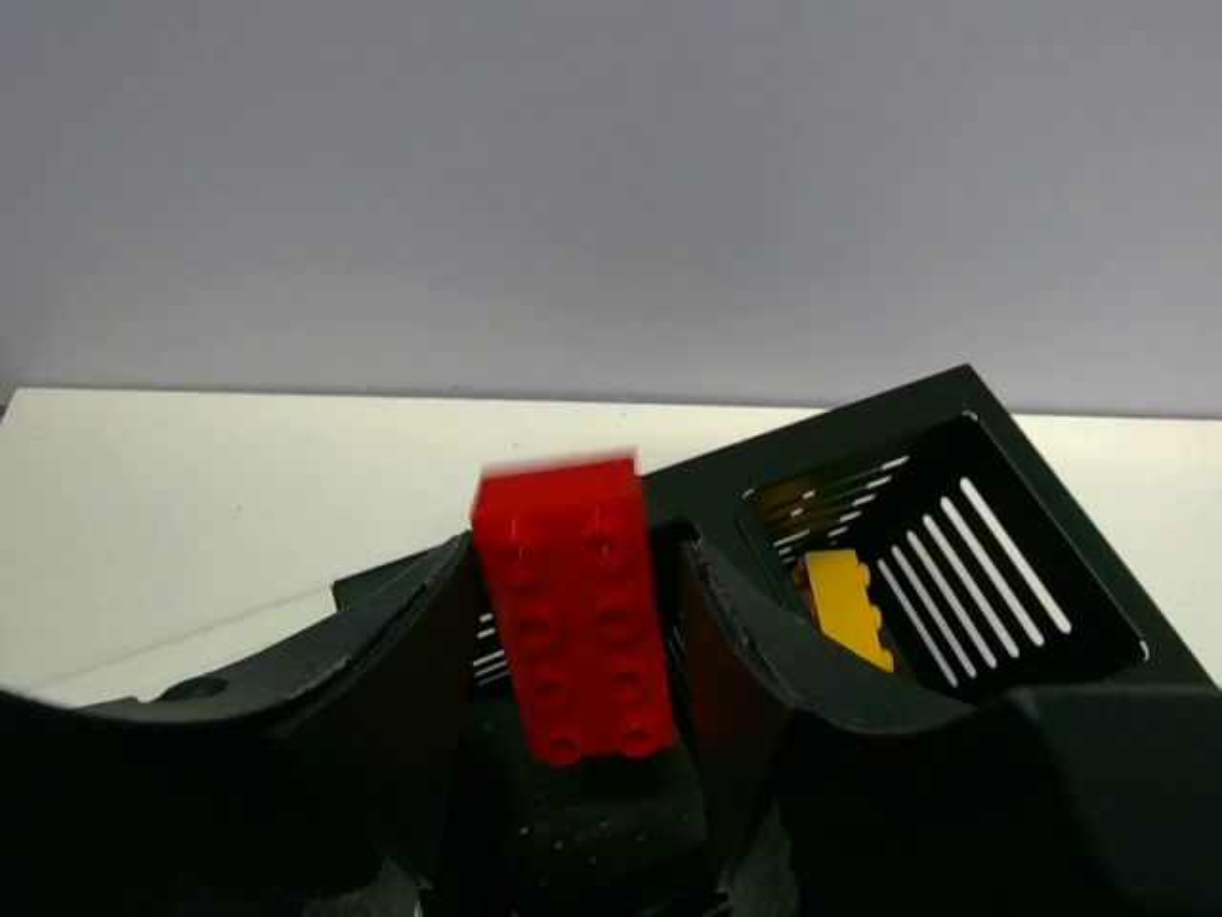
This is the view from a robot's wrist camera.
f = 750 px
If this photo were rotated 90 degrees clockwise, would the red lego seen at (x=562, y=533) end up above or below the yellow lego seen at (x=829, y=577)? above
If the camera's view of one object were obstructed by the other after lining them up, which would be doing the obstructing, the red lego seen at (x=562, y=533) or the yellow lego seen at (x=829, y=577)? the red lego
To wedge a folded napkin into the gap between the yellow lego seen at (x=829, y=577) and the red lego seen at (x=562, y=533), which side of the yellow lego seen at (x=829, y=577) should it go against, from the camera's view: left or right? left
